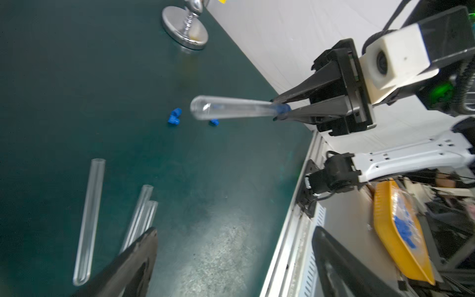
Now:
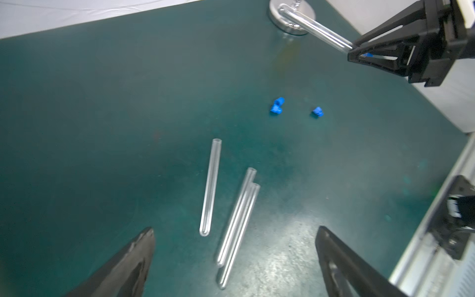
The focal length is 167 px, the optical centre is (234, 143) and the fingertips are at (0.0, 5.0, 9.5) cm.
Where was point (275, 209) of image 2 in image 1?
[177, 222]
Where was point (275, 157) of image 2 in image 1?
[175, 168]
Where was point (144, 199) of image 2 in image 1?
out of view
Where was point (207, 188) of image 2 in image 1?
[84, 221]
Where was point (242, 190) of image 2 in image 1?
[137, 212]
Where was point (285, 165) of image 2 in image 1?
[186, 175]
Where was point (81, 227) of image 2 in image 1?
out of view
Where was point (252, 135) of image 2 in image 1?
[147, 149]
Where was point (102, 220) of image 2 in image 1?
out of view
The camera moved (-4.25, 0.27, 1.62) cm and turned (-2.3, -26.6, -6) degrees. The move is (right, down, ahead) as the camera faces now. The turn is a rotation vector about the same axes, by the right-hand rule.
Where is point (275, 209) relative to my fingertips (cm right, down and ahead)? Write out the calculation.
In image 1: (177, 222)
Lens distortion: small
Without the rotation = (177, 222) rotated by (2.3, 26.6, 6) degrees = (250, 208)
Shift in x = 250 - 275 = -25 px
Pixels from centre = 250 - 234 = 16 px
Depth = (focal length · move right - pixels from centre · move ahead) / shift = (167 · (-4.25) - 16 · 1.62) / (-25) = (-709.75 - 25.92) / (-25) = -735.67 / (-25) = 29.4 cm
Right of the camera ≈ 7.2 cm
Down from the camera ≈ 11.0 cm
From the fingertips = (right, down, depth) - fingertips = (7.2, 11.0, 29.4) - (0.0, 5.0, 9.5) = (7.2, 6.0, 19.9) cm
Between the fingers? no
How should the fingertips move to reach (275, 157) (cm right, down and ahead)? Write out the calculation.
In image 1: (175, 168)
Lens distortion: small
Without the rotation = (175, 168) rotated by (2.3, 26.6, 6) degrees = (253, 158)
Shift in x = 253 - 275 = -22 px
Pixels from centre = 253 - 234 = 19 px
Depth = (focal length · move right - pixels from centre · move ahead) / shift = (167 · (-4.25) - 19 · 1.62) / (-22) = (-709.75 - 30.78) / (-22) = -740.53 / (-22) = 33.7 cm
Right of the camera = (x - centre x) · depth / focal length = (275 - 234) · 33.7 / 167 = 8.3 cm
Down from the camera = (y - centre y) · depth / focal length = (157 - 143) · 33.7 / 167 = 2.8 cm
From the fingertips = (right, down, depth) - fingertips = (8.3, 2.8, 33.7) - (0.0, 5.0, 9.5) = (8.3, -2.2, 24.2) cm
Between the fingers? no
